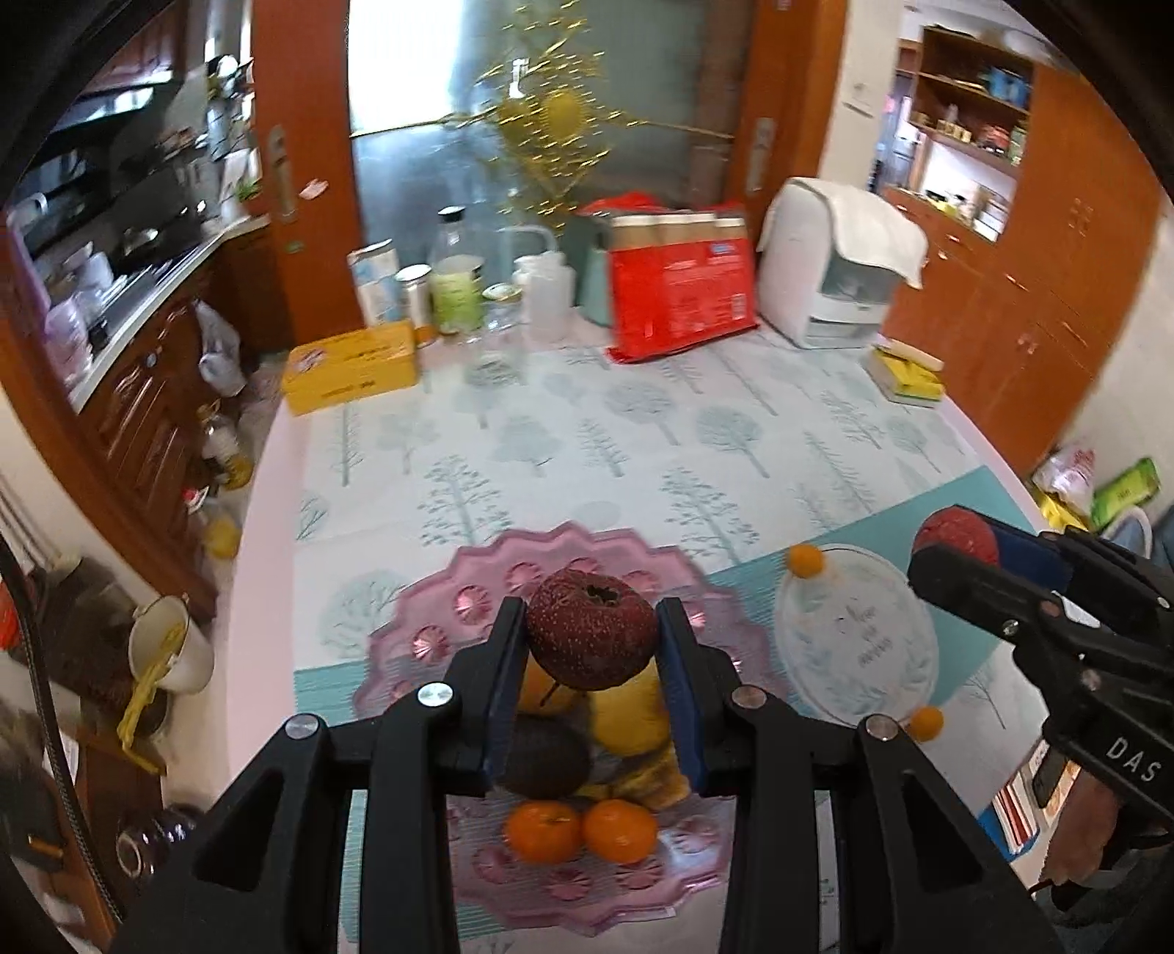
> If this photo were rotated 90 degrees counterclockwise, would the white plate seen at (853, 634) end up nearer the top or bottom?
top
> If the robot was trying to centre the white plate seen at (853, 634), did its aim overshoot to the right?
no
